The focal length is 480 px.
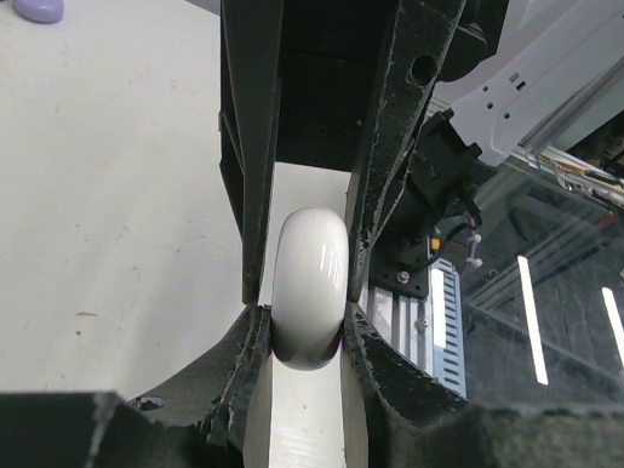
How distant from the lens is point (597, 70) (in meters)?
0.40

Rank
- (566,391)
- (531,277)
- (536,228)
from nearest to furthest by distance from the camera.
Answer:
(566,391)
(531,277)
(536,228)

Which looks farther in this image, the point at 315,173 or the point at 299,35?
the point at 315,173

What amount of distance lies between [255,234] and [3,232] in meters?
0.33

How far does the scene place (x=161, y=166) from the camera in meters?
0.48

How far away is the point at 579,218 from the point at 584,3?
0.45 meters

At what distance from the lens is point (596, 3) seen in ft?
1.24

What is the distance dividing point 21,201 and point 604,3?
1.640ft

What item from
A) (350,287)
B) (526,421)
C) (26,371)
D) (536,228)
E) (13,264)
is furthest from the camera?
(536,228)

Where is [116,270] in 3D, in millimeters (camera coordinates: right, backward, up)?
(-166, -400, -31)

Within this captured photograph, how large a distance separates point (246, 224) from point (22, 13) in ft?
1.76

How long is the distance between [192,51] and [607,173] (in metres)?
0.75

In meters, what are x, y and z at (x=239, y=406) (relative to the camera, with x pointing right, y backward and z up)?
(-0.012, -0.076, -0.028)

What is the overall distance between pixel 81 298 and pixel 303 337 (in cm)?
31.2

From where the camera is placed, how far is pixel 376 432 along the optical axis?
0.215 feet

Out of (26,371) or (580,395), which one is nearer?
(26,371)

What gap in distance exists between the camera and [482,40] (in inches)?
9.69

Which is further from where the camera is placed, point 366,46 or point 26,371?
point 26,371

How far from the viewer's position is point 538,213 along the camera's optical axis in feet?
2.32

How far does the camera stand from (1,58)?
48.4cm

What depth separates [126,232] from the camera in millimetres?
424

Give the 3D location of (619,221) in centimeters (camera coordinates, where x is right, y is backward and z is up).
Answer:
(51.5, -79.4, 2.1)

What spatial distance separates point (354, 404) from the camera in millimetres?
99
